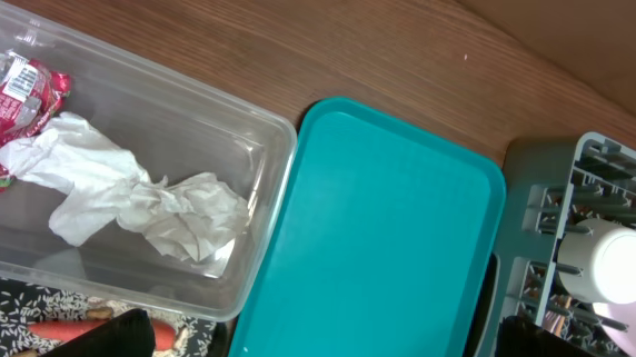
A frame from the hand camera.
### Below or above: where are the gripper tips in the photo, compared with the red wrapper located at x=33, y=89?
below

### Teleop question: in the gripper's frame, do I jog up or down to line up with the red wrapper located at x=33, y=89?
up

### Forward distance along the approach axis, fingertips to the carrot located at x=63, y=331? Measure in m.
0.185 m

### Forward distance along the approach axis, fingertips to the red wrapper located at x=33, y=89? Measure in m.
0.240 m

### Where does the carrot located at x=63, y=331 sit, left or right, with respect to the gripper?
left

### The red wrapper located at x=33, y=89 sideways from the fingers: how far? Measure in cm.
24.6 cm left

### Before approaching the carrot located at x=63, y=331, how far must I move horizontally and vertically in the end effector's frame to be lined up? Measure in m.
0.255 m left; 0.195 m down

